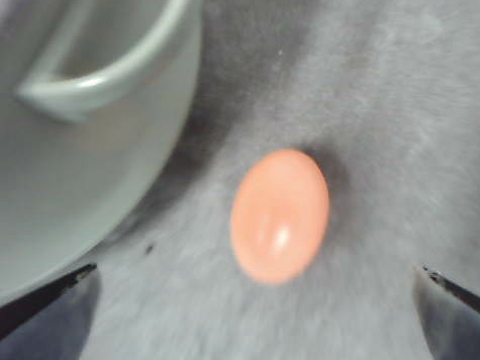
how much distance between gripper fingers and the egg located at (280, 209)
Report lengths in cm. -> ~6 centimetres
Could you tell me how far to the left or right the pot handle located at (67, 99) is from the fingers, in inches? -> 2 inches to the left
